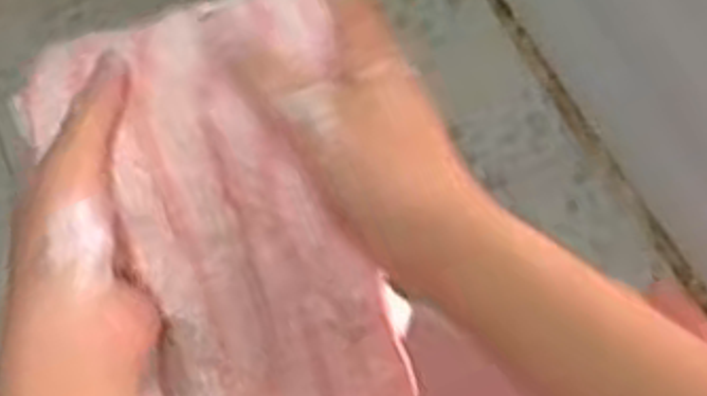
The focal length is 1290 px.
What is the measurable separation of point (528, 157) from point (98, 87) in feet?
1.746

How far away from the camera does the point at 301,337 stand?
54.1 cm

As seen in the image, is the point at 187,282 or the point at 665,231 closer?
the point at 187,282

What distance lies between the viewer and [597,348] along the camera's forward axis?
1.311 ft

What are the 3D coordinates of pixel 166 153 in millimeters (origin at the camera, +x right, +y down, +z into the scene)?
(-71, -17, 484)

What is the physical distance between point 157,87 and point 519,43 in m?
0.562

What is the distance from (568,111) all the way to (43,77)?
21.52 inches

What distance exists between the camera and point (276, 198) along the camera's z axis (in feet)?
1.608

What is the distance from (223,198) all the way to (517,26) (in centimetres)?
56.8

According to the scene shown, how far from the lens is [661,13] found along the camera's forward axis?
81.6 cm

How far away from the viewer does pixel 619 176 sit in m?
0.947

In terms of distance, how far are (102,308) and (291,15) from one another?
0.448 feet

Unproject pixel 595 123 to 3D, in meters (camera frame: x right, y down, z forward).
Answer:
(0.173, -0.055, 0.960)

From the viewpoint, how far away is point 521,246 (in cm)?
41.3

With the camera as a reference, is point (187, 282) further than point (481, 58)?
No

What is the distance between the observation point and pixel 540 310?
0.406 m

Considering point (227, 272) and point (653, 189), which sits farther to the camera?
point (653, 189)

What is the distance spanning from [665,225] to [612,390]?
1.779 ft

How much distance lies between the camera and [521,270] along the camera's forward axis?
41.0 centimetres

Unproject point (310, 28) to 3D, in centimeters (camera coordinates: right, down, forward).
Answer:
(-1.7, -6.5, 49.1)

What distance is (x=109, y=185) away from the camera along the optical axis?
1.571 ft
